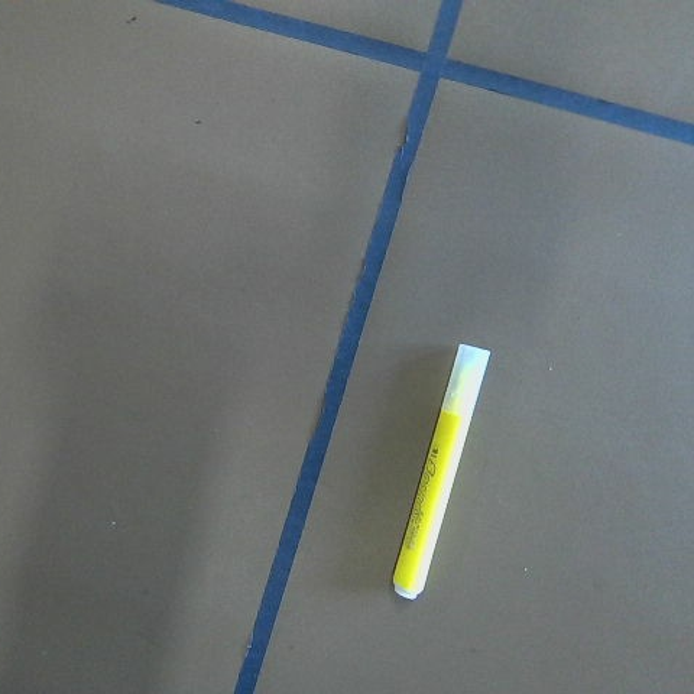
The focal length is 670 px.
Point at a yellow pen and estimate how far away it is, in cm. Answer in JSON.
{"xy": [441, 469], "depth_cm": 33.9}
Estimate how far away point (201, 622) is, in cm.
35.8
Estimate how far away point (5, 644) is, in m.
0.365
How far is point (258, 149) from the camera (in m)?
0.351
